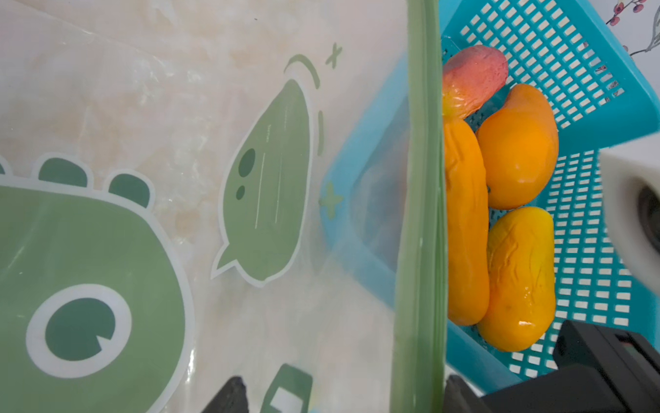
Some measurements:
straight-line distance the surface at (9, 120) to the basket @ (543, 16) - 432 millimeters
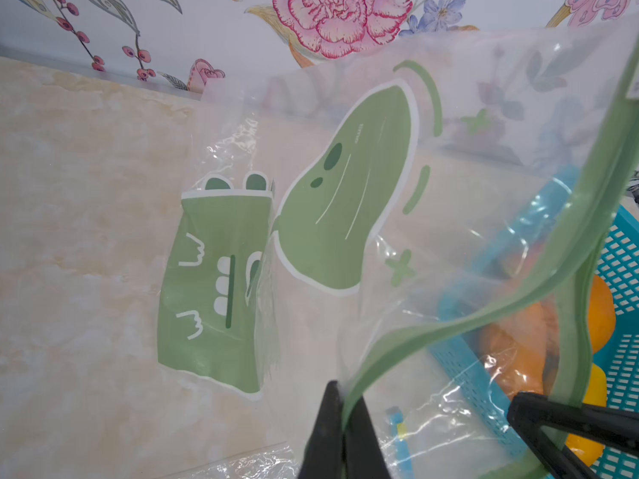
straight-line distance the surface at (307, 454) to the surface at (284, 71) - 435 millimeters
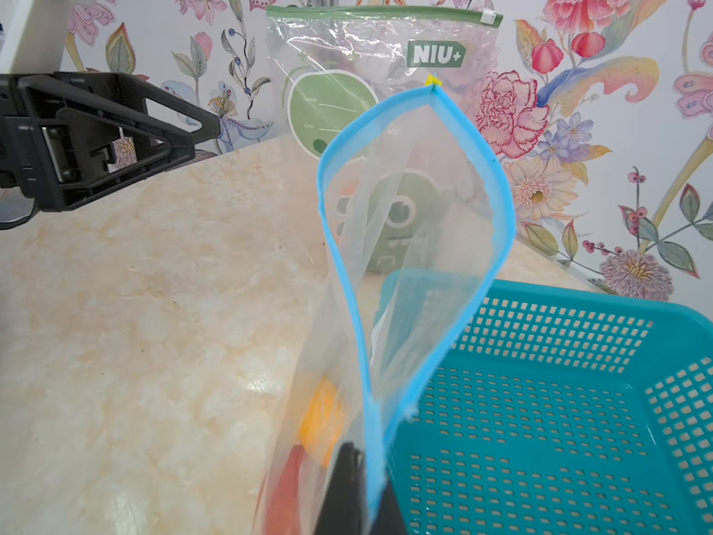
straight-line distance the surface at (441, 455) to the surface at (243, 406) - 218 millimeters
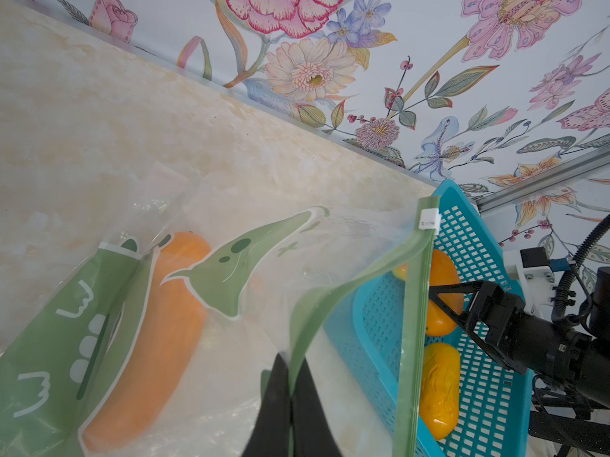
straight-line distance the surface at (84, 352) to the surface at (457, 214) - 529 millimeters
